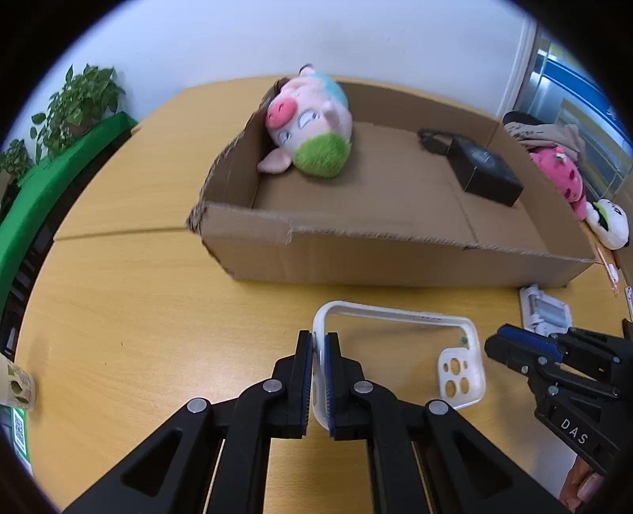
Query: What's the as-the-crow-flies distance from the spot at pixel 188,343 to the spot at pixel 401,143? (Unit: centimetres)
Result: 41.0 centimetres.
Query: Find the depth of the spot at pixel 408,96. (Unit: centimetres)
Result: 32.3 centimetres.
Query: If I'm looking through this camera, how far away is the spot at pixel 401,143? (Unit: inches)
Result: 13.8 inches.
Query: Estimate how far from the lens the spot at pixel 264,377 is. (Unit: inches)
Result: 6.6 inches.
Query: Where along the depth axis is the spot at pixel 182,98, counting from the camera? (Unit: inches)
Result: 21.9 inches.
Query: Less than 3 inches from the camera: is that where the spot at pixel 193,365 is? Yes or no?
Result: No.
